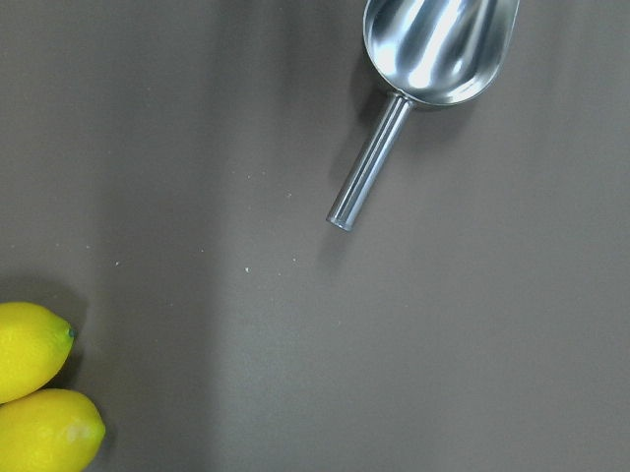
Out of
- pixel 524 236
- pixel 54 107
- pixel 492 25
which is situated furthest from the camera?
pixel 524 236

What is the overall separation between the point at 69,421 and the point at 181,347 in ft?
0.29

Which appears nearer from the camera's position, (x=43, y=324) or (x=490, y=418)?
(x=43, y=324)

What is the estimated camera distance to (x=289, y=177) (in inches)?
13.46

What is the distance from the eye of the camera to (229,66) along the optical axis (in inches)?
12.98

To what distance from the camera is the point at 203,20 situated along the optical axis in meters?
0.33

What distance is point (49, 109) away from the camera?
32.8cm

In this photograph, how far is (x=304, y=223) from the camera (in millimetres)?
347

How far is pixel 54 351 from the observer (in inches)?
12.30

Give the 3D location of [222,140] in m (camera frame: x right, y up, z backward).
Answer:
(-0.069, 0.070, -0.336)

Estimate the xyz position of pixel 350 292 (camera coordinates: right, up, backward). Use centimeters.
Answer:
(2.7, -4.5, -35.5)

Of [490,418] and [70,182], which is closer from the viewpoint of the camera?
[70,182]

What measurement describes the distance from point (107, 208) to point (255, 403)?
0.621 feet

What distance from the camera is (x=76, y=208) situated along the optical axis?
338 mm

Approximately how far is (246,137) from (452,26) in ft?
0.53

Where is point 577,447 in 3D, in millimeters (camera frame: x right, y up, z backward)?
(219, -179, -380)

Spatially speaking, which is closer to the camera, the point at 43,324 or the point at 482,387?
the point at 43,324

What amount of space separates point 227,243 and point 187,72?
128mm

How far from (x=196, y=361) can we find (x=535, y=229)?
0.932ft

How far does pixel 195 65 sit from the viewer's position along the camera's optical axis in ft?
1.08

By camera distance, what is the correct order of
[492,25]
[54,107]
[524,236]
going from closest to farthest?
1. [492,25]
2. [54,107]
3. [524,236]

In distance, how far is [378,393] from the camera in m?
0.37

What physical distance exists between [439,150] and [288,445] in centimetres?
26.3
